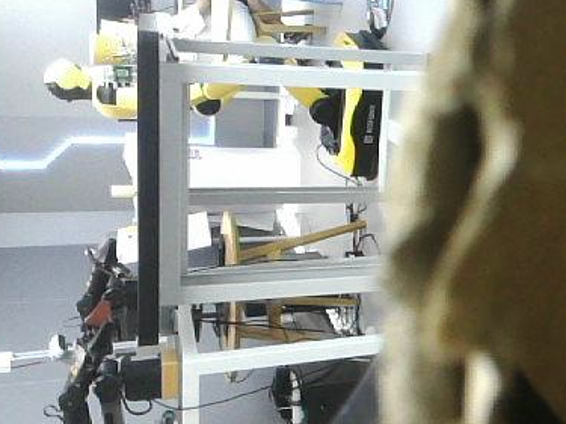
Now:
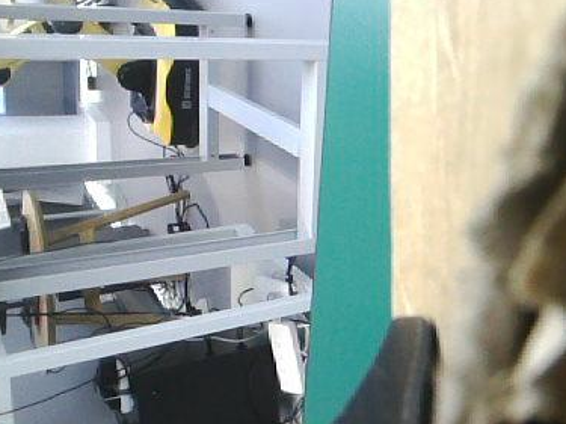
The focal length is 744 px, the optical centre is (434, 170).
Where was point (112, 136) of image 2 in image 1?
[302, 168]
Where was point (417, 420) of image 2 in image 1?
on the gripper
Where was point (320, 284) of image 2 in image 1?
hidden
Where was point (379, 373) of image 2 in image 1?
on the gripper
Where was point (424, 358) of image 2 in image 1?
on the gripper
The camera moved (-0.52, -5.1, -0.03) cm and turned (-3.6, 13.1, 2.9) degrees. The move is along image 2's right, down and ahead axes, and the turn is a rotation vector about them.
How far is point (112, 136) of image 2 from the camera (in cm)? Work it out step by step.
Match in image 1: (302, 168)
Lens distortion: small
Corrected for the turn = (302, 168) rotated by (3.6, -13.1, -2.9) degrees = (114, 131)
Disparity in y = 131 - 136 = -5 px, too small to triangulate
Depth ≈ 498.9 cm
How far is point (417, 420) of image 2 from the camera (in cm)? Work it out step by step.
Match in image 1: it moves with the camera, so can't triangulate
Depth ≈ 8.5 cm
